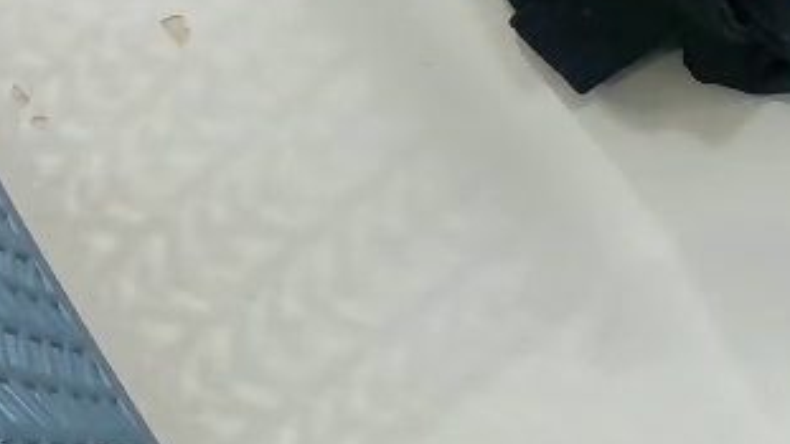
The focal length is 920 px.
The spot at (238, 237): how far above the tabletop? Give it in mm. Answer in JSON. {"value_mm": 0}
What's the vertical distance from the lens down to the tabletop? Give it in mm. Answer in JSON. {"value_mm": 252}
